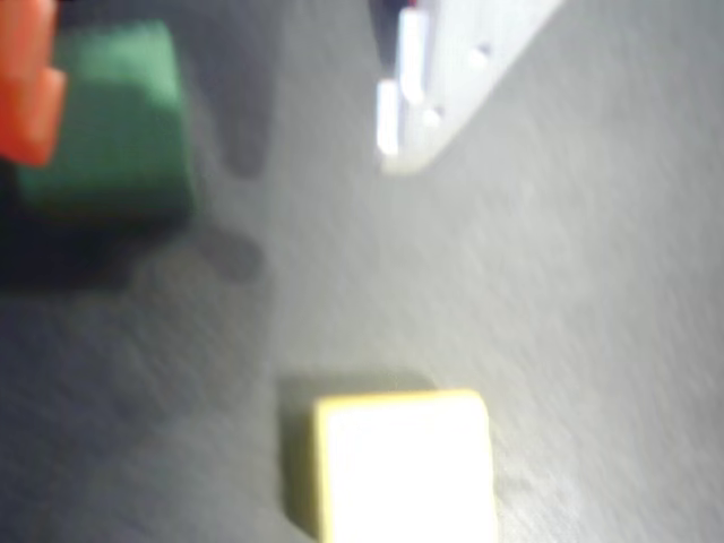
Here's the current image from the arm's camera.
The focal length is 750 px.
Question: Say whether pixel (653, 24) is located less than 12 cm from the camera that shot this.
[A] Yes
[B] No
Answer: B

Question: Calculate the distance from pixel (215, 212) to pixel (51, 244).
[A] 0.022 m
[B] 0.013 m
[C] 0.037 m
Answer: C

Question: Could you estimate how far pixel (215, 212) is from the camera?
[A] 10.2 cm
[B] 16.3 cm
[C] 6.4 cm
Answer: B

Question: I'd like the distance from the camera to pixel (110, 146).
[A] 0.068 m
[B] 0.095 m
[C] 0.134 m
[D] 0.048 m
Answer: C

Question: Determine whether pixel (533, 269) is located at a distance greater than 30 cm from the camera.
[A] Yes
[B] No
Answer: B

